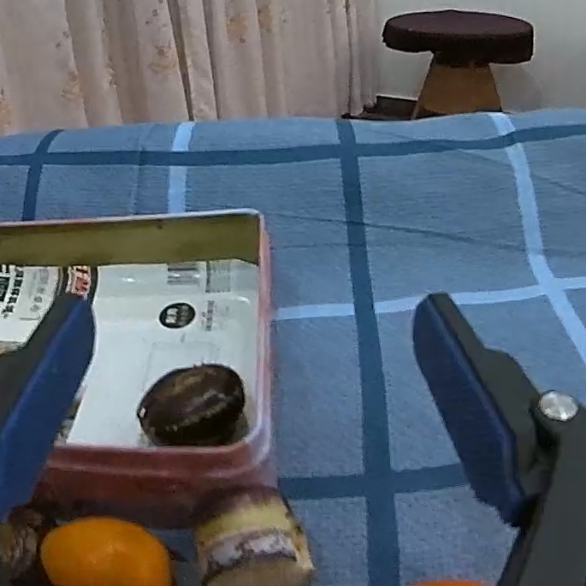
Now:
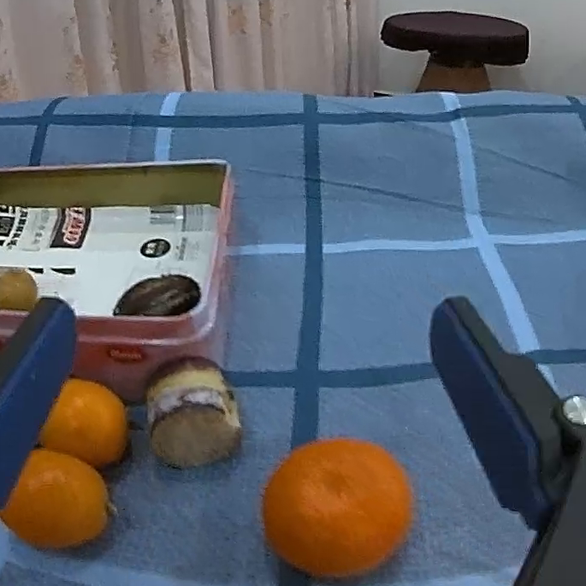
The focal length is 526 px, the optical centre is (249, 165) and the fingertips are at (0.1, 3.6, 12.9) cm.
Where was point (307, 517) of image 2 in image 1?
out of view
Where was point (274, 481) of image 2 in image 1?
out of view
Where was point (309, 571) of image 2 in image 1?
out of view
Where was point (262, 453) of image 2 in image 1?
[335, 584]
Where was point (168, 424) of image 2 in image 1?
[226, 576]
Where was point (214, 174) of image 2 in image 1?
[243, 225]
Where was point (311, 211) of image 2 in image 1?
[357, 262]
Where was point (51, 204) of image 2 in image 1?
[51, 262]
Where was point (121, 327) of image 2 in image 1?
[161, 459]
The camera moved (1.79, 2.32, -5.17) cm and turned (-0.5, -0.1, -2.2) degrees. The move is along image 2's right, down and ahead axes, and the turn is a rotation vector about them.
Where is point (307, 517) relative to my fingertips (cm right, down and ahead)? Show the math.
Same point in image 1: out of view, so can't triangulate
Depth ~ 12.5 cm
Right of the camera ~ 1.7 cm
Down from the camera ~ 10.1 cm
Offset = (right, down, depth) - fingertips = (1.7, 10.1, 12.5) - (0.1, 3.6, 12.9) = (1.6, 6.5, -0.4) cm
Would closing now pinch that exact spot? no
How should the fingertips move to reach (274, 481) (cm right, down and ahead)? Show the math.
Same point in image 1: out of view, so can't triangulate
Depth ~ 14.0 cm
Right of the camera ~ 0.7 cm
Down from the camera ~ 9.7 cm
Offset = (right, down, depth) - fingertips = (0.7, 9.7, 14.0) - (0.1, 3.6, 12.9) = (0.6, 6.1, 1.1) cm
Would closing now pinch that exact spot? no
